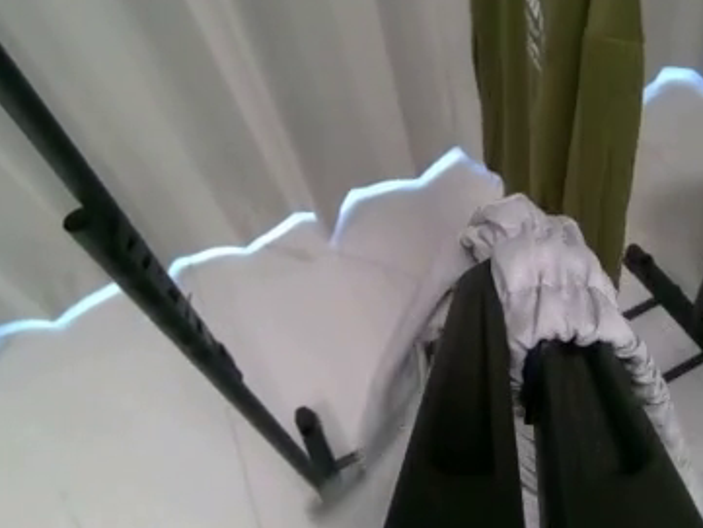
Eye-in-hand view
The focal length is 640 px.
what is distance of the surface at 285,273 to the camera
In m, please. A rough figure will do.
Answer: 1.41 m
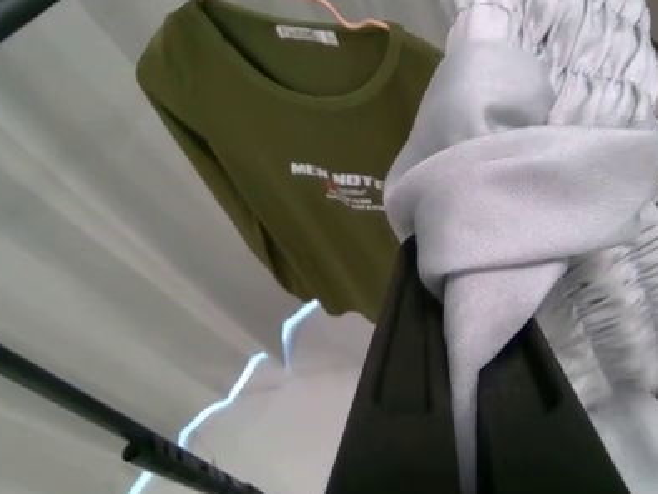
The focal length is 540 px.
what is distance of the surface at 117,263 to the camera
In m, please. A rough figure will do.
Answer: 1.23 m
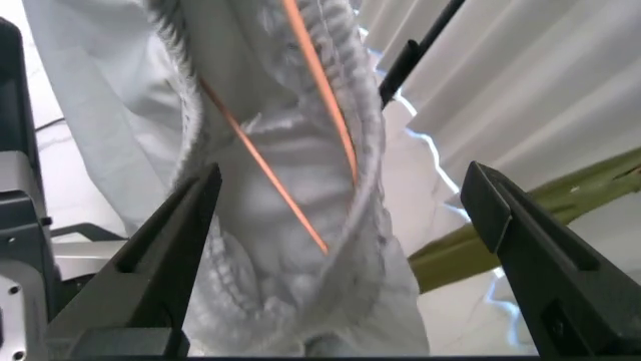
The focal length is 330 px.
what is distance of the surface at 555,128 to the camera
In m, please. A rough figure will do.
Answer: 1.02 m
